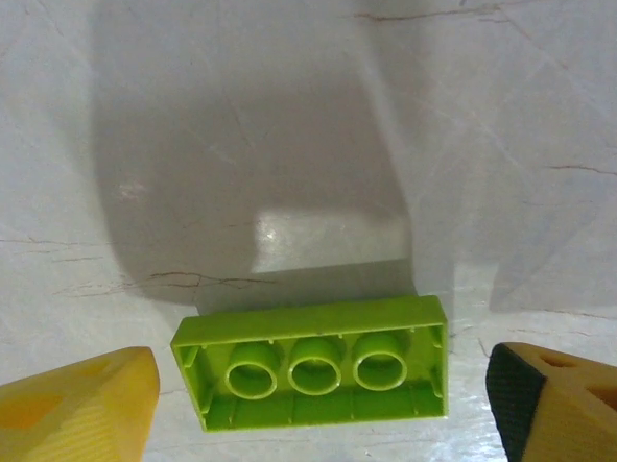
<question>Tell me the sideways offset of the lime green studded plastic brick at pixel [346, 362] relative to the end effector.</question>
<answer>0.6 centimeters to the right</answer>
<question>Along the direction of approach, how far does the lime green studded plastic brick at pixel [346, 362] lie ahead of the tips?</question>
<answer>0.8 centimeters</answer>
